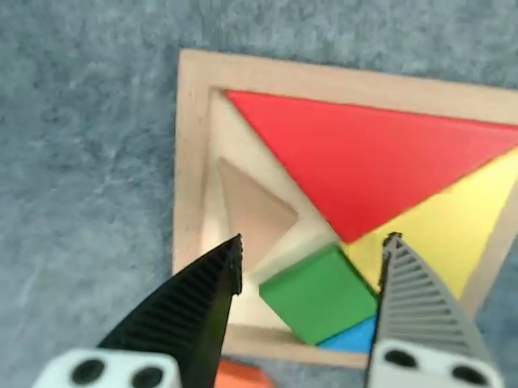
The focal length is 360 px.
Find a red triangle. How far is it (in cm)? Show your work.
Location: (365, 165)
Edges: (356, 239), (372, 108)
Apparent span = √((372 − 356)² + (239 − 108)²) = 132 px
Actual span ≈ 4.6 cm
Depth = focal length × actual span ÷ apparent span = 360 × 4.6 ÷ 132 = 12.5 cm
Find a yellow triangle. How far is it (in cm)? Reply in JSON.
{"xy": [442, 230], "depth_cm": 12.7}
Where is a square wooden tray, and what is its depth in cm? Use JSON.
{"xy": [192, 162], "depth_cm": 12.1}
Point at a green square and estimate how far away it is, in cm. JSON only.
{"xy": [319, 296], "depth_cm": 14.1}
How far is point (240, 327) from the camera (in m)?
0.158
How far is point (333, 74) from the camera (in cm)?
10.8
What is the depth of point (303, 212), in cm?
13.3
